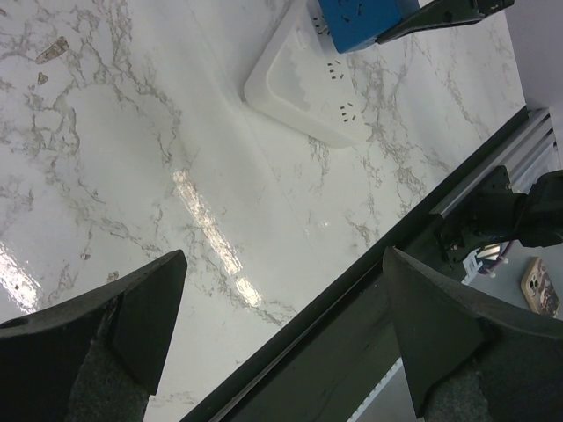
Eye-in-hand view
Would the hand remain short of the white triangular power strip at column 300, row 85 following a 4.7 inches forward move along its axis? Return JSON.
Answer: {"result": true}
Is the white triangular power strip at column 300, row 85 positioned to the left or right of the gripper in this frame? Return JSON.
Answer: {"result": "right"}
